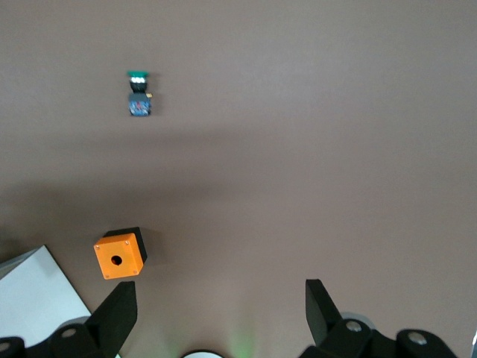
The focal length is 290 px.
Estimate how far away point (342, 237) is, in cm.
63.7
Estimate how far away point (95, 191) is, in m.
0.595
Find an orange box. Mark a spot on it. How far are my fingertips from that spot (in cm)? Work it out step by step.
Where the fingertips would meet: pixel (221, 285), depth ≈ 16.4 cm
Orange box: pixel (121, 255), depth ≈ 56.6 cm
Forward = object depth - fingertip depth = 56.6 - 16.4 = 40.2 cm
Right of the fingertips ≈ -22.3 cm
Down from the fingertips ≈ 8.9 cm
Distance = sqrt(forward^2 + right^2 + down^2) = sqrt(40.2^2 + (-22.3)^2 + 8.9^2) = 46.8 cm
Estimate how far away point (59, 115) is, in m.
0.553
